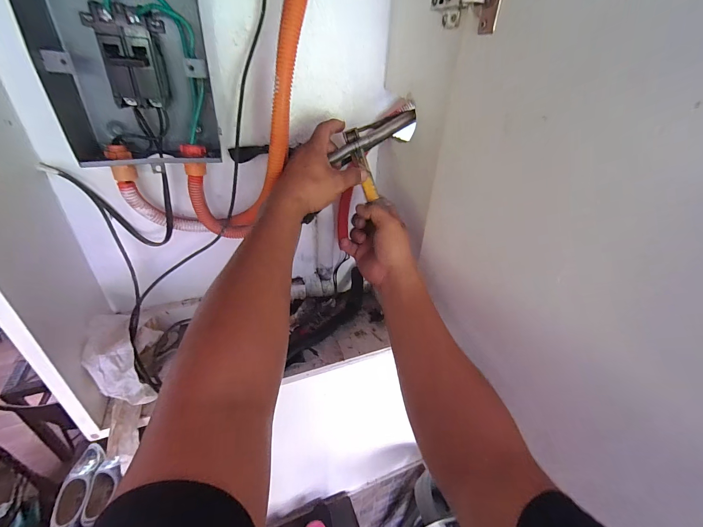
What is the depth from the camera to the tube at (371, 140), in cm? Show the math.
Opposite edges: (328, 155), (416, 120)
Actual size parallel to the image plane ≈ 13.6 cm
Size in pixels = √((416 − 328)² + (155 − 120)²) = 95 px
Focal length ≈ 310 px
Distance = focal length × actual size / size in pixels = 310 × 13.6 / 95 = 44.4 cm
